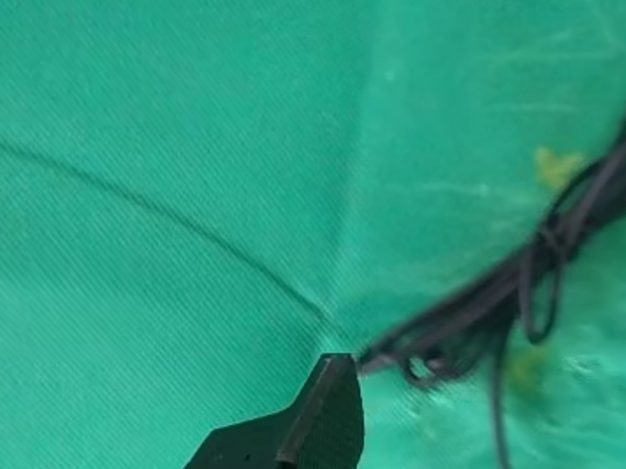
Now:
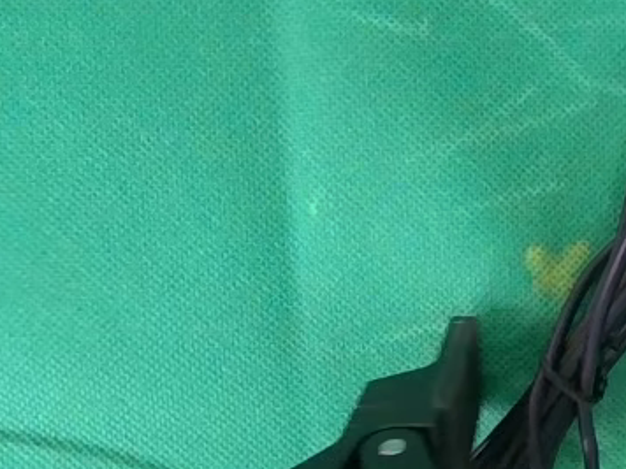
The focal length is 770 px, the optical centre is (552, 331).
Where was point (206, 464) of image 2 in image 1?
[257, 247]
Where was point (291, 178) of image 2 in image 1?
[378, 47]
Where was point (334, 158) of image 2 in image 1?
[414, 41]
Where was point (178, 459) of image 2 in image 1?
[239, 238]
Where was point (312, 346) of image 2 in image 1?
[364, 178]
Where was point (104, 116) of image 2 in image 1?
out of view
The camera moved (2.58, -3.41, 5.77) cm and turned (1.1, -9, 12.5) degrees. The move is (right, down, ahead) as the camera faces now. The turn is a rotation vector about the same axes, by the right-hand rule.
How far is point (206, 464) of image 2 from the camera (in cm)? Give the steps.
In image 1: (257, 247)
Lens distortion: small
With the camera's turn undone = (257, 247) rotated by (-1.1, 9, -12.5) degrees = (379, 315)
Disparity in x = 379 - 206 = 173 px
Pixels from centre = 379 - 552 = -173 px
Depth = (focal length * move right - pixels from centre * move ahead) / disparity = (770 * 2.58 - (-173) * 5.77) / 173 = (1986.6 - (-998.21)) / 173 = 2984.81 / 173 = 17.3 cm
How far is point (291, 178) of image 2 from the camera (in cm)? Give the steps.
In image 1: (378, 47)
Lens distortion: small
With the camera's turn undone = (378, 47) rotated by (-1.1, 9, -12.5) degrees = (448, 101)
Disparity in x = 448 - 291 = 157 px
Pixels from centre = 448 - 552 = -104 px
Depth = (focal length * move right - pixels from centre * move ahead) / disparity = (770 * 2.58 - (-104) * 5.77) / 157 = (1986.6 - (-600.08)) / 157 = 2586.68 / 157 = 16.5 cm
